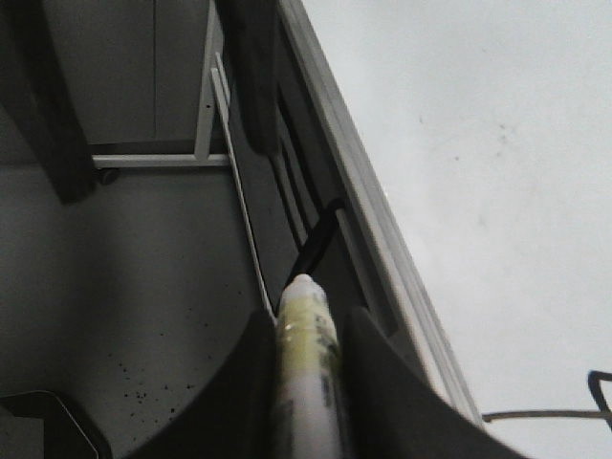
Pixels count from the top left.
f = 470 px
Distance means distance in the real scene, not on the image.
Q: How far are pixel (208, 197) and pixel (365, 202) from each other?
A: 1047 mm
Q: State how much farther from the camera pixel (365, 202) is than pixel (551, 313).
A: 74 mm
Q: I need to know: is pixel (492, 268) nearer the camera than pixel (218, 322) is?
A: yes
